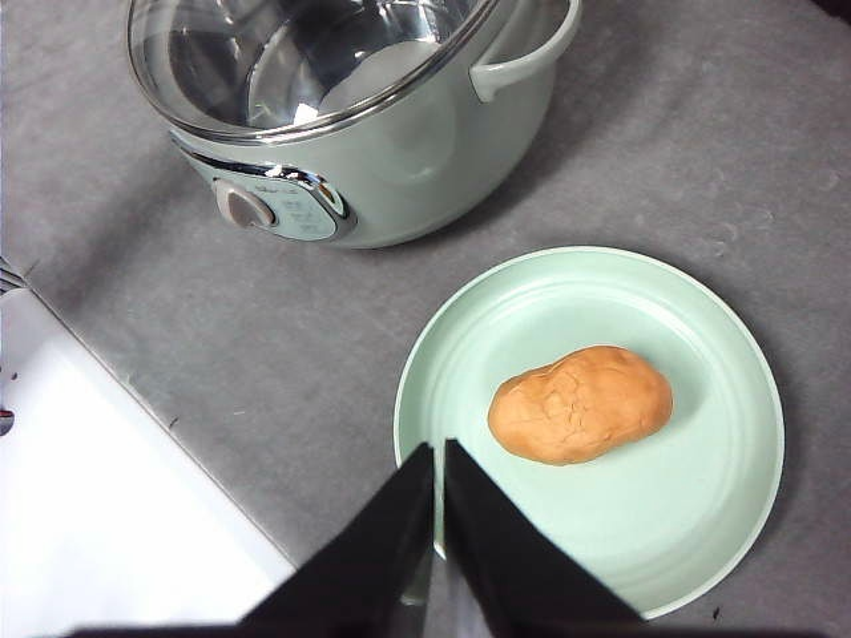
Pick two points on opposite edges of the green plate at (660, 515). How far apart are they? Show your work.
Real size ≈ 19.6 cm
Edge pixels: (443, 306), (769, 511)
Size in pixels = √((769 − 443)² + (511 − 306)²) = 385 px
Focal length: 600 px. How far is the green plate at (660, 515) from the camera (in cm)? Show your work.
Distance from the camera = focal length × real size / size in pixels = 600 × 19.6 / 385 = 30.5 cm
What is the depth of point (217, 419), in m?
0.41
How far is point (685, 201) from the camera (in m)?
0.37
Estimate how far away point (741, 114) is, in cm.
38.1
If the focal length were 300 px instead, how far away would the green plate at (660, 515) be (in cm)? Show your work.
Distance from the camera = focal length × real size / size in pixels = 300 × 19.6 / 385 = 15.3 cm
